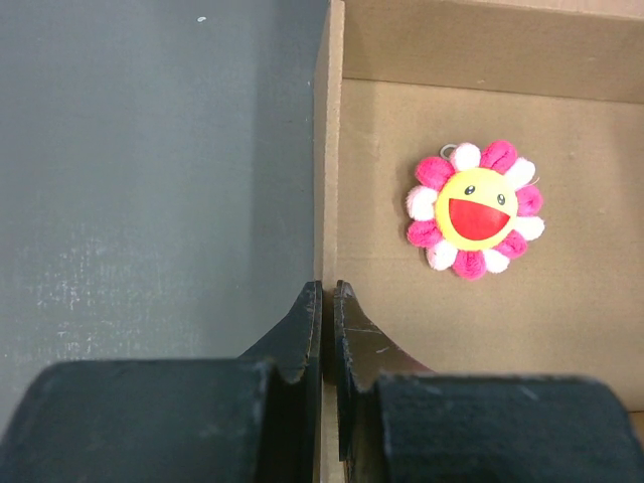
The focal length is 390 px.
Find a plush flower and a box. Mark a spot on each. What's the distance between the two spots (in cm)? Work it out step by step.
Plush flower: pixel (475, 205), depth ~ 18.2 cm
Box: pixel (417, 75), depth ~ 19.3 cm
Offset in the image plane ~ 7.0 cm
Depth offset = 19.3 - 18.2 = 1.1 cm
Total distance = sqrt(offset in the image plane**2 + depth offset**2) = sqrt(7.0**2 + 1.1**2) = 7.1 cm
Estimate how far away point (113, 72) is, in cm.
18.3
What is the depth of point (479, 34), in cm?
16.0
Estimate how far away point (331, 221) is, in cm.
13.2
